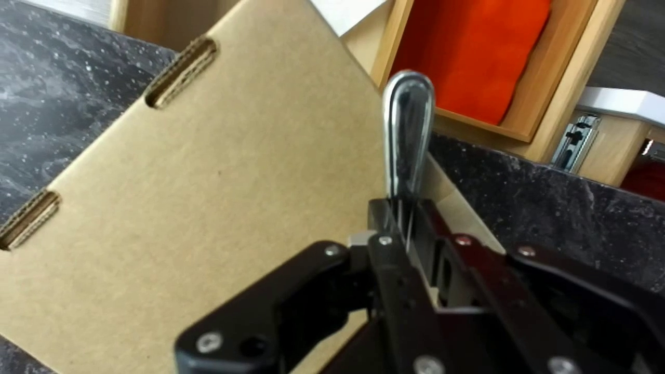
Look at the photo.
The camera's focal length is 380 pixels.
Operator: What distance separates pixel [589, 289] from the camera in cm? Return JSON.
Robot: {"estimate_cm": 10.4}
Operator: How much depth separates pixel [187, 117] from pixel [141, 297] in cm? Return JSON.
Robot: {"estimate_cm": 2.5}
Operator: Give me the range from the camera to pixel [130, 222]. I need it in cm. Return JSON.
Robot: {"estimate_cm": 16.9}
Operator: What distance is pixel [28, 359] from the camera at in cm? Return JSON.
Robot: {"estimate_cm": 28.1}
Operator: What's the range from the camera to pixel [381, 70] in cm? Return JSON.
Robot: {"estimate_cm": 33.8}
Operator: Tell me the distance between pixel [130, 222] and pixel [589, 289]. I need it in cm. Return JSON.
Robot: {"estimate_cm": 17.3}
Operator: Is pixel [338, 199] at less than 10 centimetres from the camera? Return JSON.
Robot: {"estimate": false}
Operator: How far would I have to move to get from pixel [187, 117] to pixel [141, 297] in a straight line in cm? Return JSON.
Robot: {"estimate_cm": 9.1}
